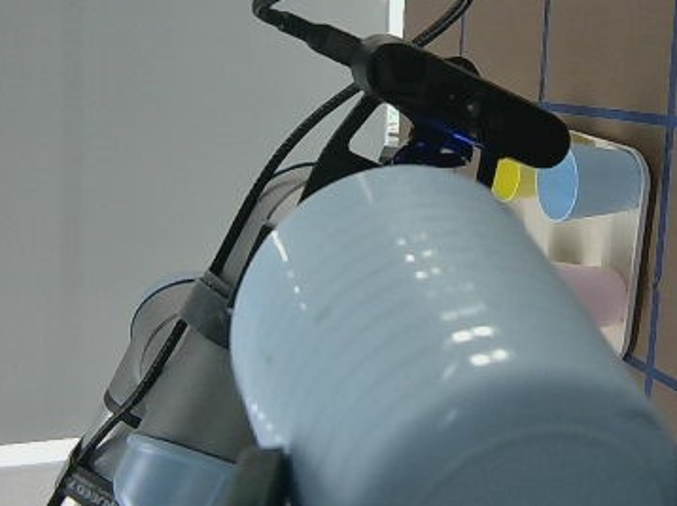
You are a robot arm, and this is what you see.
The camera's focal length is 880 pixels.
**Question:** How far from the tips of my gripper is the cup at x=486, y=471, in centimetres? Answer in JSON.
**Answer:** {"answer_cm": 3.8}

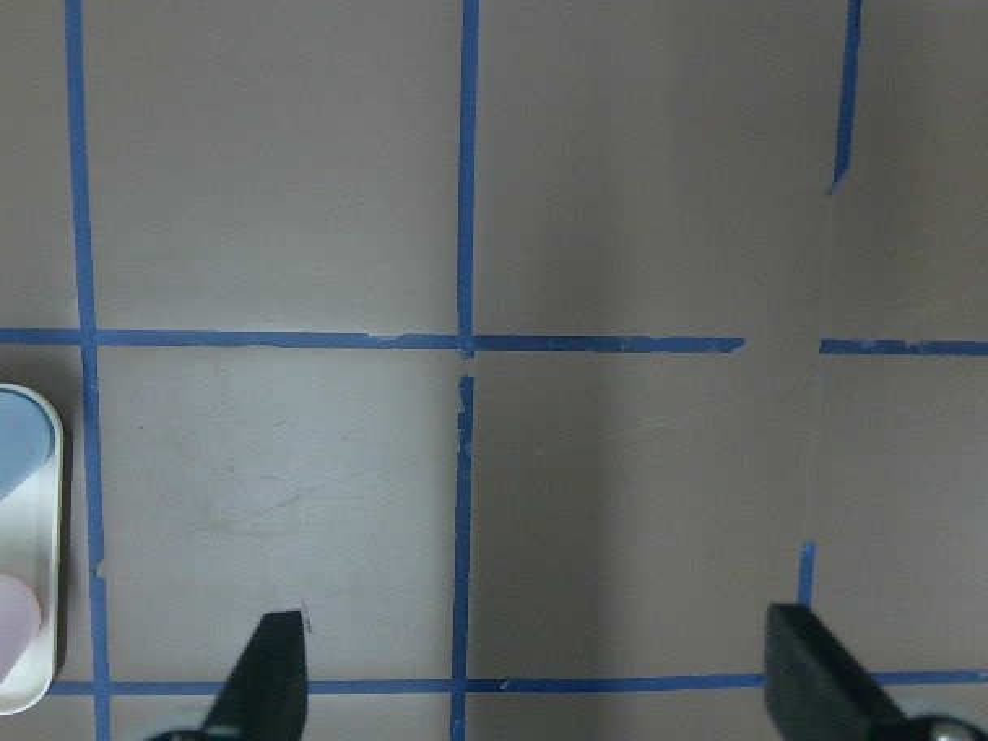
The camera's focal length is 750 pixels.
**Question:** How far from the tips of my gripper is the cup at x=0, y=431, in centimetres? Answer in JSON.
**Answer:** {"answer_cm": 37.6}

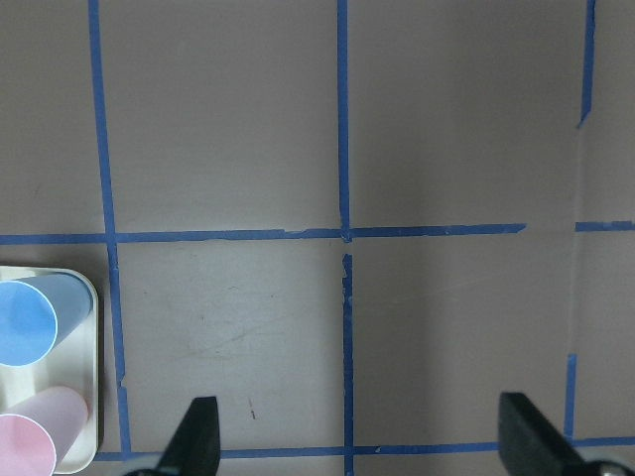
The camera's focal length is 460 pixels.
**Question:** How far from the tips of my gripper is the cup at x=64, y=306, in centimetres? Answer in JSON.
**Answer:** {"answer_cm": 34.6}

